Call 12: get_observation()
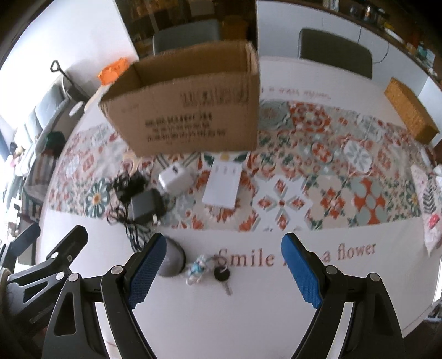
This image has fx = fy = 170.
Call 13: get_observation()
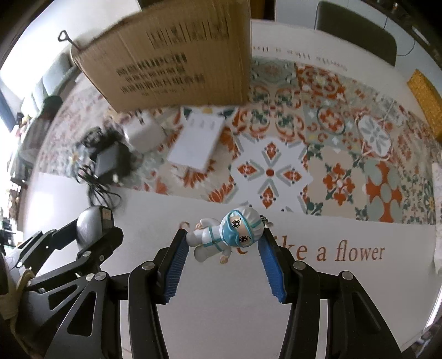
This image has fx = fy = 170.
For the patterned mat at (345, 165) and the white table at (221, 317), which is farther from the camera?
patterned mat

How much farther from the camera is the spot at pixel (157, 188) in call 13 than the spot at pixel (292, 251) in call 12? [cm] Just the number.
10.9

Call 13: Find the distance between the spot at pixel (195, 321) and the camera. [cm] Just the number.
15.3

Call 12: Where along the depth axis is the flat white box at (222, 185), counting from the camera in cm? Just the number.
25.6

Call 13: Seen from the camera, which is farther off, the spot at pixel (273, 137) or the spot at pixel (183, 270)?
spot at pixel (273, 137)

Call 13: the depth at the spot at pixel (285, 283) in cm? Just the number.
6.4

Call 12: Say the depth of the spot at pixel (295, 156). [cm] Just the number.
28.1

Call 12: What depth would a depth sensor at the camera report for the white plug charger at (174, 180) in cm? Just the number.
23.9

